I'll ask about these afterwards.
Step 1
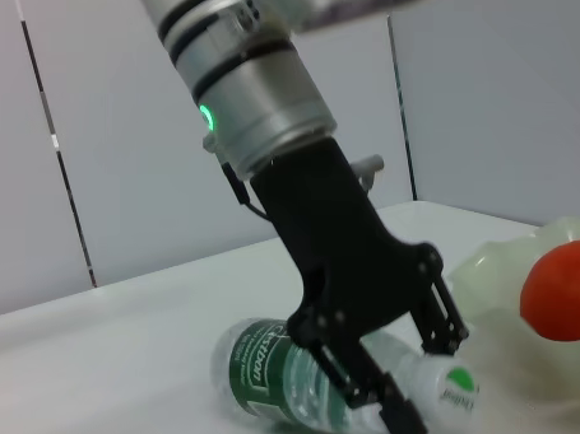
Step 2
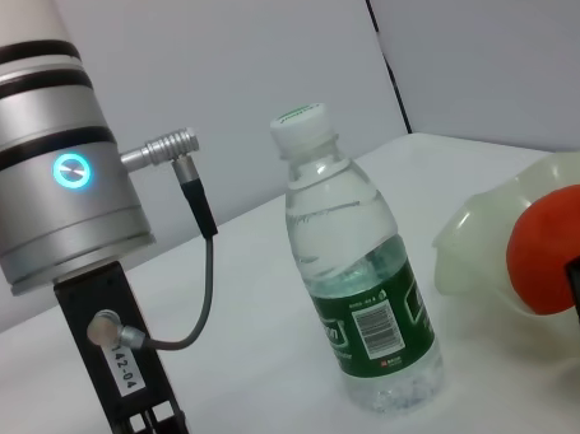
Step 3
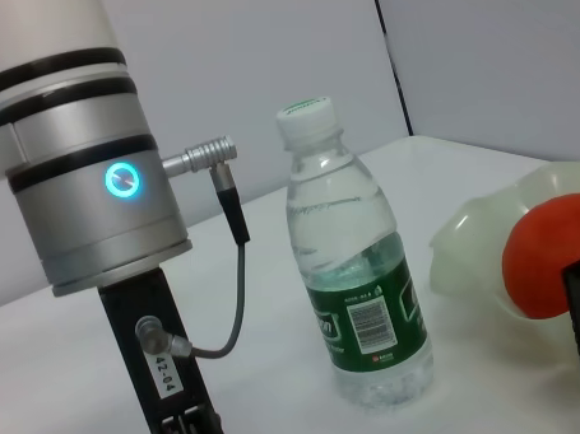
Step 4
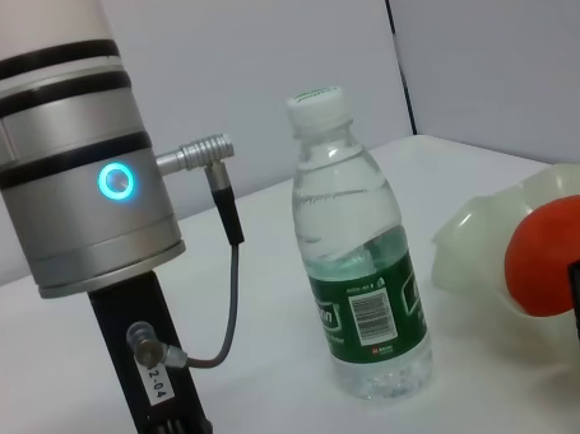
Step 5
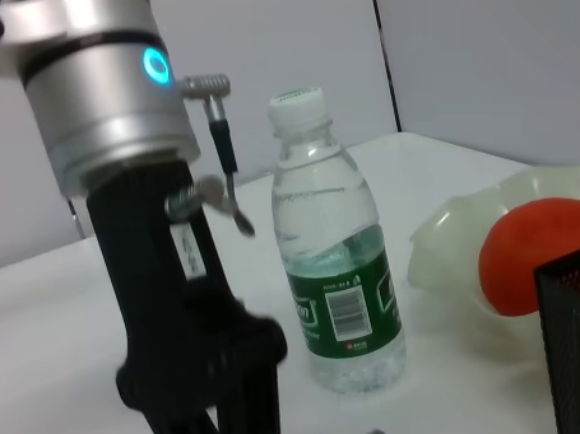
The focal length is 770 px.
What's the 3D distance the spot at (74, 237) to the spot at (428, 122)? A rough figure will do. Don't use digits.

Forty-three centimetres.

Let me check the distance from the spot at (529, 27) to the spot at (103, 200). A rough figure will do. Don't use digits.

Forty-nine centimetres.

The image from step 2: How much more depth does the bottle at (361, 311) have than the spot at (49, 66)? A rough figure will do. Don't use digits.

Twelve centimetres.

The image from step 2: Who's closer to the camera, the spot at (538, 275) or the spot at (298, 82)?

The spot at (538, 275).

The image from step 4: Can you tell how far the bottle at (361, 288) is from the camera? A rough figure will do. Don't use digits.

Forty-one centimetres.

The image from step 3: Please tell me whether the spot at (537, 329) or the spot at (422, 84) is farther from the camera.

The spot at (422, 84).

